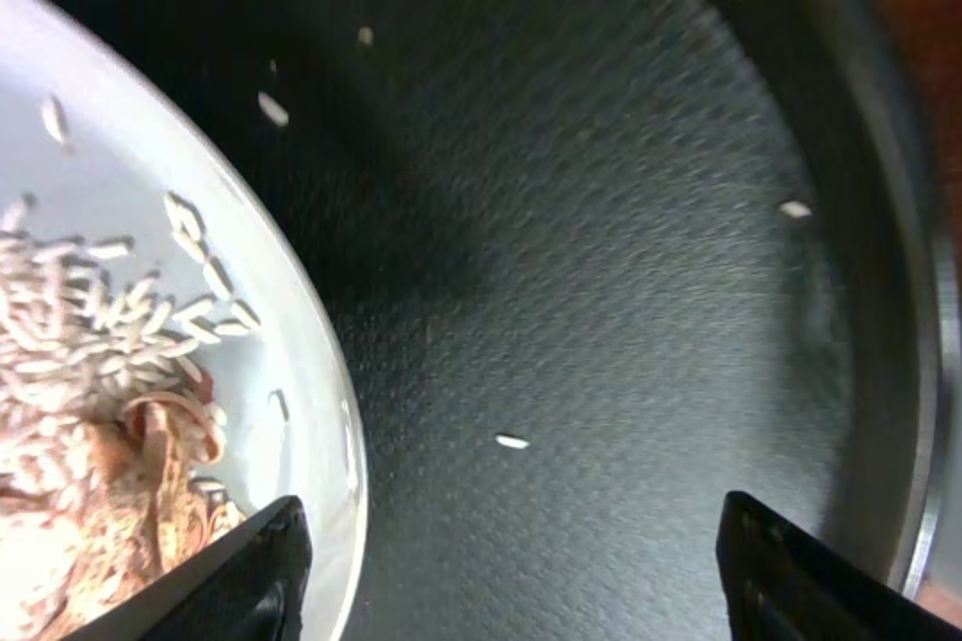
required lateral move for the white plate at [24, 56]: left
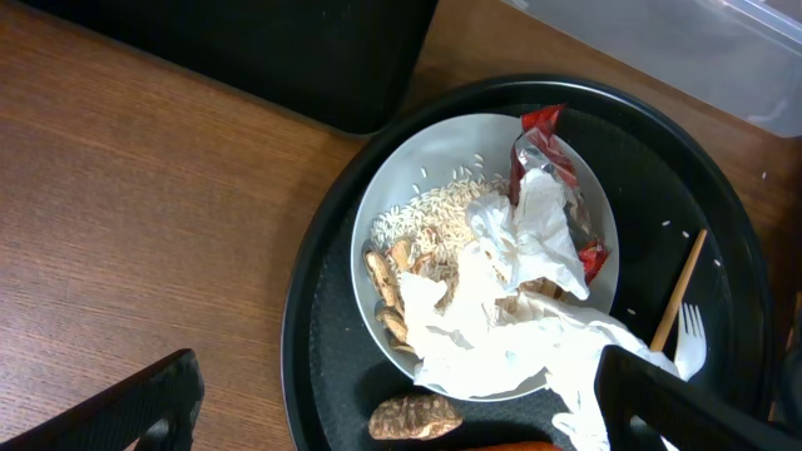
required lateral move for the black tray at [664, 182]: right
